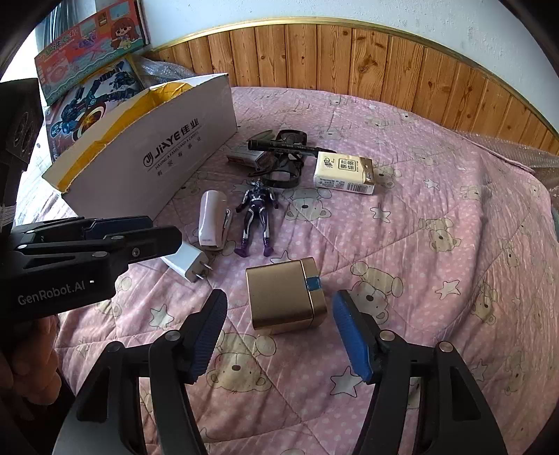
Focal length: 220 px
**Question:** I want the one farther from the camera, the quilt at x=436, y=280 or the wood-panelled wall at x=349, y=60.
**Answer:** The wood-panelled wall is deeper.

**Question:** How far off is the tissue pack at x=344, y=174 from whoever took this picture?
**Answer:** It's 24.4 cm away.

**Question:** Please give distance of the wood-panelled wall at x=349, y=60 from the quilt at x=436, y=280.
**Answer:** It comes to 54.7 cm.

**Question:** I'm trying to figure out how much farther back the spot at pixel x=412, y=263 is than the gold tin at x=284, y=296. Any idea?
**Answer:** My estimate is 4.9 cm.

**Question:** Please determine how far apart the tissue pack at x=344, y=174 and the spot at pixel x=179, y=188 are.
**Answer:** They're about 22.8 cm apart.

**Question:** What's the distance to the spot at pixel x=289, y=225 from the camera position?
**Answer:** Roughly 23.4 cm from the viewpoint.

